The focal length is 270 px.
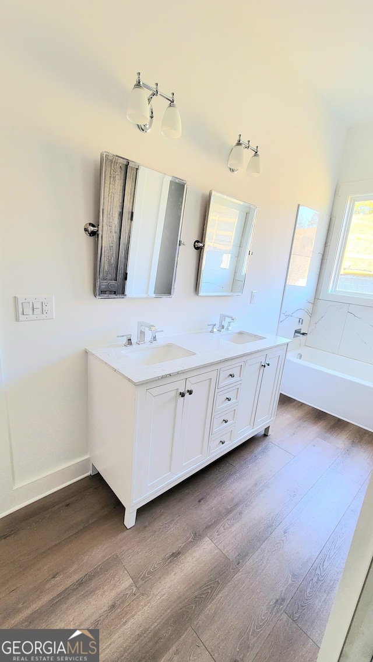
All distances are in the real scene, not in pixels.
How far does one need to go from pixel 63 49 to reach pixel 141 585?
234 cm

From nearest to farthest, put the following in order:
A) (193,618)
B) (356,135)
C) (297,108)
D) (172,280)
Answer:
(193,618)
(172,280)
(297,108)
(356,135)

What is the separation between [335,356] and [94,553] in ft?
10.2

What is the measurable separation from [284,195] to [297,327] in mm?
1500

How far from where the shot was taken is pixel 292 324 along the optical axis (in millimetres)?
3158

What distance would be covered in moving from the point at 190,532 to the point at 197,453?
388 millimetres

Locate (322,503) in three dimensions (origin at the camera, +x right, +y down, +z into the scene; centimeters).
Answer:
(85, 108, 169)

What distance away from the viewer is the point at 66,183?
1.28m

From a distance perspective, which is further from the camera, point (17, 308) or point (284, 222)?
point (284, 222)

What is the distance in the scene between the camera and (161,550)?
4.34ft

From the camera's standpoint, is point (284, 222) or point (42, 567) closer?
point (42, 567)

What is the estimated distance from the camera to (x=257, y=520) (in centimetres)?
153

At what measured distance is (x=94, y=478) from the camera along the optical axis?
67.8 inches

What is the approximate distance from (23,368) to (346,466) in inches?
90.2

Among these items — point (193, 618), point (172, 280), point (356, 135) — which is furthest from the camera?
point (356, 135)

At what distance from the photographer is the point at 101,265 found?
1438 mm

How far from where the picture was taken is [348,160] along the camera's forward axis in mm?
2982

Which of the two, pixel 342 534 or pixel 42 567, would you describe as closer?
pixel 42 567

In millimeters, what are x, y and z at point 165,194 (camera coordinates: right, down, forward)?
(-123, -812, 1603)

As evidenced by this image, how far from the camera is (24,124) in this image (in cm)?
113

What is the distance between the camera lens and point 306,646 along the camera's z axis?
1040mm

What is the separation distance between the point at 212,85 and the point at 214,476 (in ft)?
8.23

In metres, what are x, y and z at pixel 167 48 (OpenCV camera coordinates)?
(-0.10, -1.50, 1.43)
